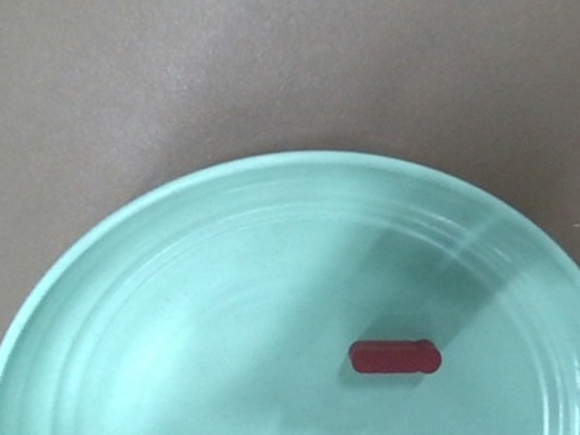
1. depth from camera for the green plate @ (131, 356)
Roughly 7.6 inches from the viewpoint.
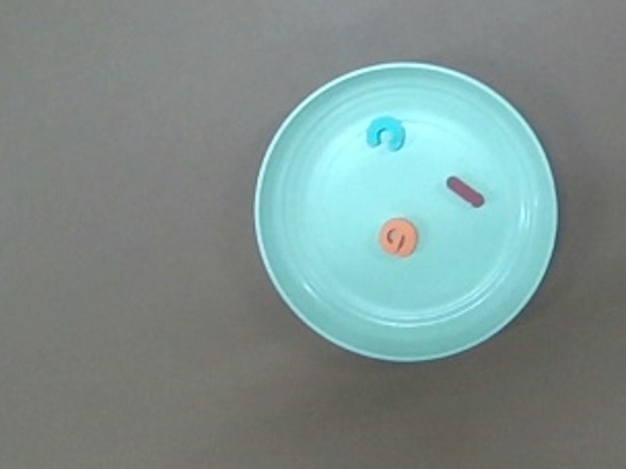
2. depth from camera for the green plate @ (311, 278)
Roughly 21.5 inches from the viewpoint.
